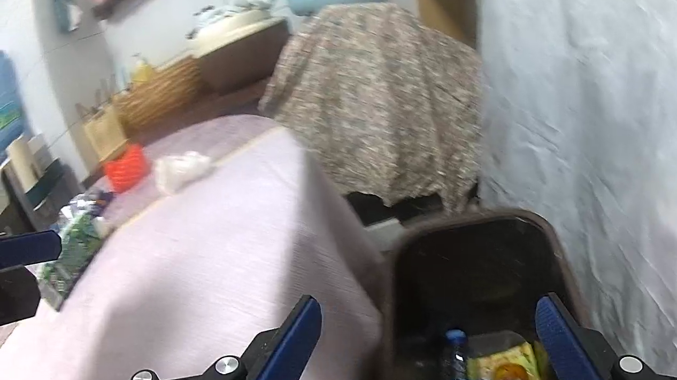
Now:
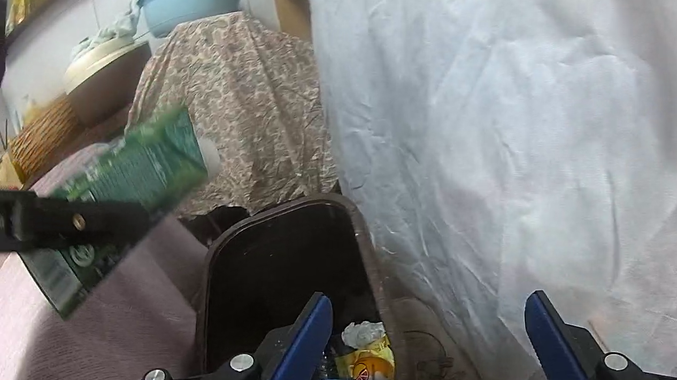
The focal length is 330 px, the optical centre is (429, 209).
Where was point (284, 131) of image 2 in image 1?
[433, 128]
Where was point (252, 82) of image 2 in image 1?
[405, 76]
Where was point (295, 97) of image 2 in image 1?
[446, 97]
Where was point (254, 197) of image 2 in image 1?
[393, 188]
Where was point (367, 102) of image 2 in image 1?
[556, 125]
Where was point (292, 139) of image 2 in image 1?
[439, 137]
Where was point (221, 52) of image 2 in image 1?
[376, 40]
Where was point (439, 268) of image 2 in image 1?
[609, 292]
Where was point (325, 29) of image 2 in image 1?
[510, 42]
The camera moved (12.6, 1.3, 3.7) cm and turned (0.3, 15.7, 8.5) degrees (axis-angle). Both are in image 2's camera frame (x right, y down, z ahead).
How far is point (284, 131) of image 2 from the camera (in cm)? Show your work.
Match in image 1: (433, 128)
Lens distortion: too large to triangulate
Depth by eye ≈ 79.1 cm
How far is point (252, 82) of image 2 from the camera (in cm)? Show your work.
Match in image 1: (405, 76)
Lens distortion: too large to triangulate
Depth by eye ≈ 68.7 cm
